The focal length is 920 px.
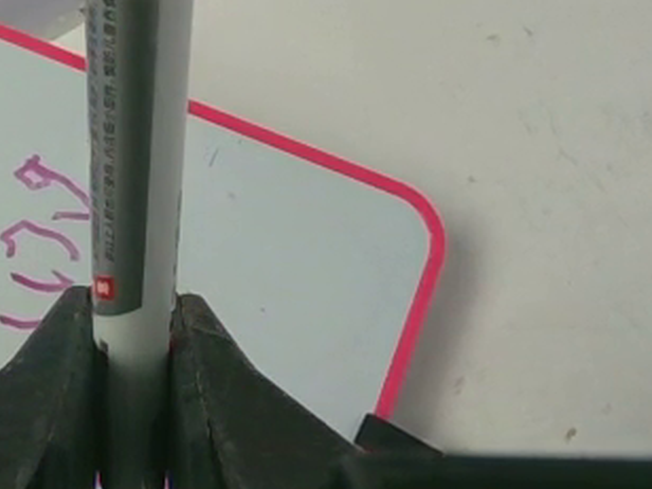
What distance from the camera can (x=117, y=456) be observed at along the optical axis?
0.122 m

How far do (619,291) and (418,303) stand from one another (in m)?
0.077

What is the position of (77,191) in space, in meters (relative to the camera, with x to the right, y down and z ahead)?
(-0.101, -0.021, 0.362)

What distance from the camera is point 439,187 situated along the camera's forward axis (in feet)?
1.426

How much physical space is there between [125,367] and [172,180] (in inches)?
1.07

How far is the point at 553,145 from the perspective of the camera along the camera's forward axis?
424 mm

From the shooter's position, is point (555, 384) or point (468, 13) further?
point (468, 13)

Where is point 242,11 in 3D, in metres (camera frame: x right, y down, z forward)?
(-0.050, -0.139, 0.542)

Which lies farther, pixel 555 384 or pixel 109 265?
pixel 555 384

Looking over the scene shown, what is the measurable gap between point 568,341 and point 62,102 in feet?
0.731

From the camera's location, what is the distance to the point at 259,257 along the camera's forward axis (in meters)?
0.368

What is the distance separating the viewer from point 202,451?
0.086 meters

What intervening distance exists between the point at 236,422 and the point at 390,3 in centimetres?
43.8

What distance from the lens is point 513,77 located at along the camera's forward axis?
448mm

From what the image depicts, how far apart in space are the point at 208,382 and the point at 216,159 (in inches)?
11.09

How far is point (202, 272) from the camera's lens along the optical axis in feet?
1.189

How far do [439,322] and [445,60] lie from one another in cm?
14.1

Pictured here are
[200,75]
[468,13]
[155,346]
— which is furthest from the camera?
[200,75]

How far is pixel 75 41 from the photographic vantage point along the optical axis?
604 millimetres

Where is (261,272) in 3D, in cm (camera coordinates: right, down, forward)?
(-2.7, 1.1, 36.7)

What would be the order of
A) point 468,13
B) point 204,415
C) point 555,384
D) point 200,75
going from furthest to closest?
1. point 200,75
2. point 468,13
3. point 555,384
4. point 204,415

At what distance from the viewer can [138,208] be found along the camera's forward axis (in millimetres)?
99
